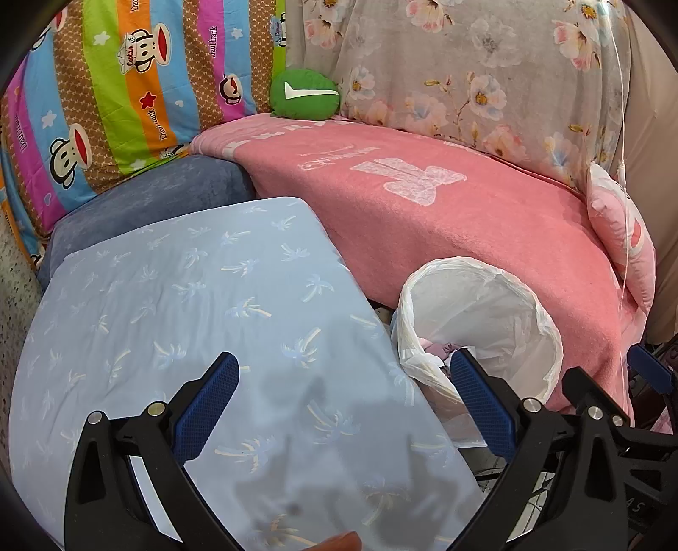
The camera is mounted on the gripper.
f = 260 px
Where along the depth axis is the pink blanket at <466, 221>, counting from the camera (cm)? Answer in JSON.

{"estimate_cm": 43.2}

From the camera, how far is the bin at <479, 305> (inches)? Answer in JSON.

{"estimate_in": 16.1}

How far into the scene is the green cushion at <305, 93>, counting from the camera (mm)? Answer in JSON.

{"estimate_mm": 1028}

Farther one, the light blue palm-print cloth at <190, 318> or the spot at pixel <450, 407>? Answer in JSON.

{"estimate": "light blue palm-print cloth at <190, 318>"}

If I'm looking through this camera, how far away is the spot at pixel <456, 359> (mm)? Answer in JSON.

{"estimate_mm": 103}

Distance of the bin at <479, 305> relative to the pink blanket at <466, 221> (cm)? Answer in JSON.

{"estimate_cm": 15.4}

